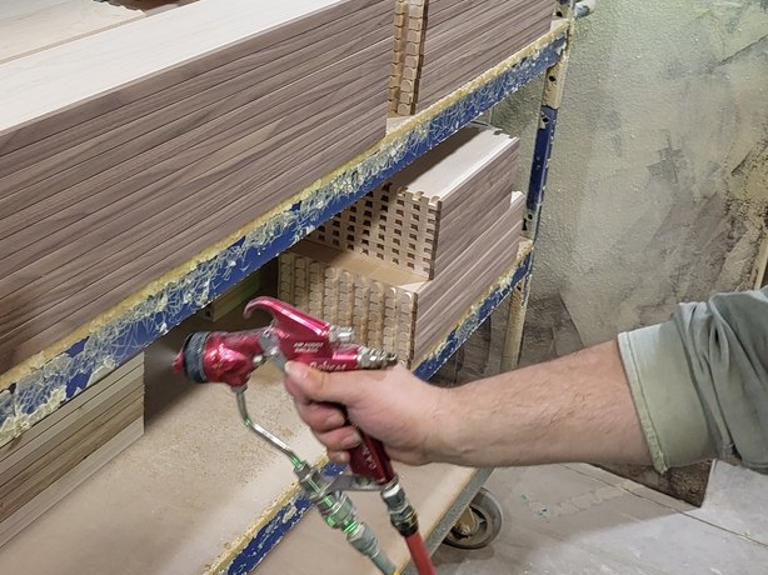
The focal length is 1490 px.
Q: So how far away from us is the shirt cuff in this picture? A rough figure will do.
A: About 1.3 m
